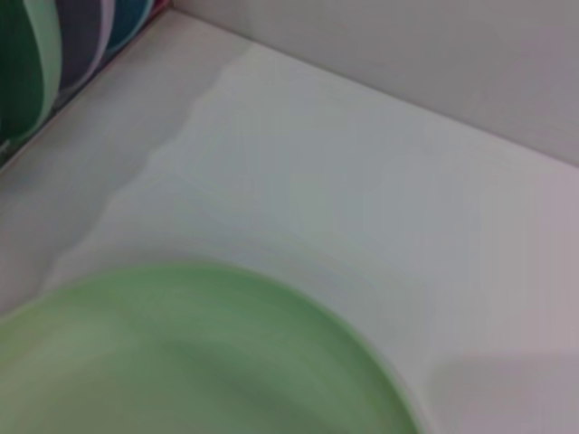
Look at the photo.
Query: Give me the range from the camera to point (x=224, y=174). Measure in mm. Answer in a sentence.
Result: Point (x=224, y=174) has a depth from the camera of 309 millimetres.
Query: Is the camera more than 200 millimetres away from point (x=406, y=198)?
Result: yes
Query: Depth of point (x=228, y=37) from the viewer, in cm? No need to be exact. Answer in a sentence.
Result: Relative to the camera, point (x=228, y=37) sits at a depth of 36 centimetres.
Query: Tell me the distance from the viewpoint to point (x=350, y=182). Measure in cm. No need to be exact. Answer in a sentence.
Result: Seen from the camera, point (x=350, y=182) lies at a depth of 31 centimetres.
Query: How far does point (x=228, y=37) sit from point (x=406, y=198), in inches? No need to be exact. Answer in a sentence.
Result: The Euclidean distance from point (x=406, y=198) to point (x=228, y=37) measures 6 inches.
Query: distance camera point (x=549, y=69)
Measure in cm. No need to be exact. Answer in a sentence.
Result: The distance from the camera to point (x=549, y=69) is 27 centimetres.
